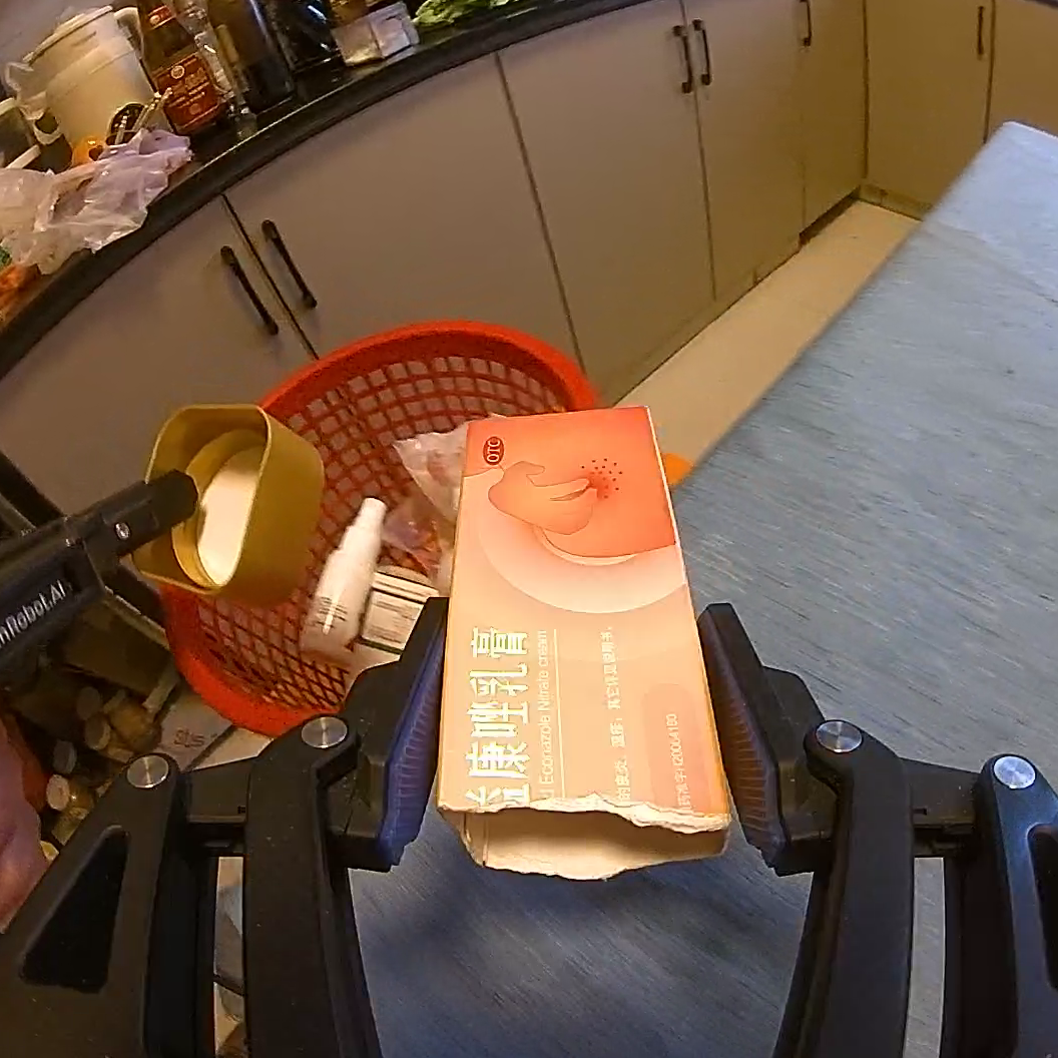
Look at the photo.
would the orange medicine box located at [577, 596] be more than 8 centimeters across
True or false?
False
Which object lies further away from the lens, the white spray bottle located at [347, 576] or the orange medicine box located at [577, 596]?
I think the white spray bottle.
Who's closer to the camera, the grey-covered table located at [1038, 466] or the basket located at [427, 376]?
Closer: the grey-covered table
